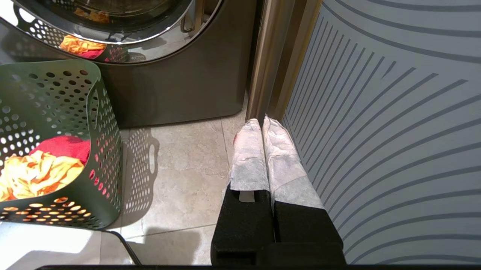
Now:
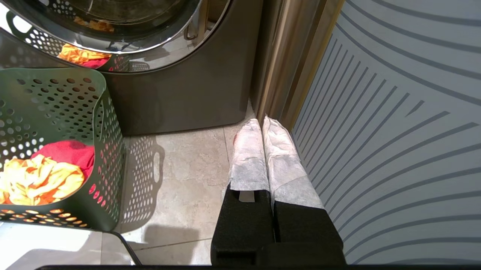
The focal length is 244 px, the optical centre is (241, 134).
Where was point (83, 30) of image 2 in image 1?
[83, 21]
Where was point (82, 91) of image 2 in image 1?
[79, 84]
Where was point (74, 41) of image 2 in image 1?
[74, 32]
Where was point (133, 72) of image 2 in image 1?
[129, 63]
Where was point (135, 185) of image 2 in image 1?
[134, 176]
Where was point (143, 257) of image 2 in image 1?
[144, 244]
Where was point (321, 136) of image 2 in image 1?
[315, 113]
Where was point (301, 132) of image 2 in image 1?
[296, 113]
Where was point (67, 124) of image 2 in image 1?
[63, 120]
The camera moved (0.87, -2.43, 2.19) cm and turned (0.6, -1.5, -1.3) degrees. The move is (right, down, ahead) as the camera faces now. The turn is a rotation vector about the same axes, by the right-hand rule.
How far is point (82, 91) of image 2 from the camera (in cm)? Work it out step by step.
In image 1: (79, 84)
Lens distortion: small
Without the rotation = (79, 84) rotated by (-0.6, 1.5, 1.3) degrees = (89, 84)
Disparity in x = 89 - 82 = 7 px, too small to triangulate
Depth by eye ~ 66.1 cm
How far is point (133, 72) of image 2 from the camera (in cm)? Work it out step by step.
In image 1: (129, 63)
Lens distortion: small
Without the rotation = (129, 63) rotated by (-0.6, 1.5, 1.3) degrees = (139, 64)
Disparity in y = 64 - 72 = -8 px, too small to triangulate
Depth by eye ~ 64.0 cm
